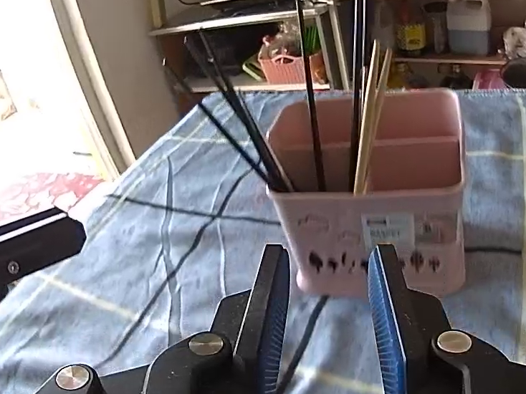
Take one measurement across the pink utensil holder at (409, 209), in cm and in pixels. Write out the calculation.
True span ≈ 13.9 cm
Edge pixels: (271, 197), (463, 192)
Span in the image = √((463 - 271)² + (197 - 192)²) = 192 px
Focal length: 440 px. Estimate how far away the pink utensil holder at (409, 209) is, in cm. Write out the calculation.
Distance from the camera = focal length × true span / span in the image = 440 × 13.9 / 192 = 31.9 cm
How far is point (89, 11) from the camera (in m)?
1.331
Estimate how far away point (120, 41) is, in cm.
146.7
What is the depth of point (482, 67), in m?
1.558
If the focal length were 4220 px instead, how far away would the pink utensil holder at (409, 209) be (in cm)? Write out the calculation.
Distance from the camera = focal length × true span / span in the image = 4220 × 13.9 / 192 = 305.5 cm
